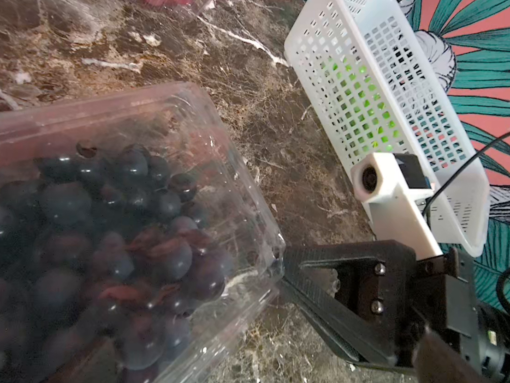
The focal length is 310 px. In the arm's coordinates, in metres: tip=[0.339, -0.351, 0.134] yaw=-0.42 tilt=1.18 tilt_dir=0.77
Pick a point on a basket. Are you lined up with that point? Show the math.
Basket: pixel (379, 74)
Spot straight below the gripper: (118, 367)
Error right in the picture ≈ 0.157 m
Error up in the picture ≈ 0.235 m
Picture right, in the arm's axes = (cos(yaw), sin(yaw)) = (cos(-0.42), sin(-0.42)) = (0.913, -0.408)
Picture up, in the arm's axes = (-sin(yaw), cos(yaw)) = (0.408, 0.913)
Move = error right × picture right + error up × picture up = 0.157 × (0.913, -0.408) + 0.235 × (0.408, 0.913) = (0.239, 0.150) m
New position = tip + move = (0.339, -0.351) + (0.239, 0.150) = (0.578, -0.201) m
Length of the move = √(0.239² + 0.150²) = 0.282 m
Lined up (within 0.02 m)? 0.282 ≥ 0.02, so no
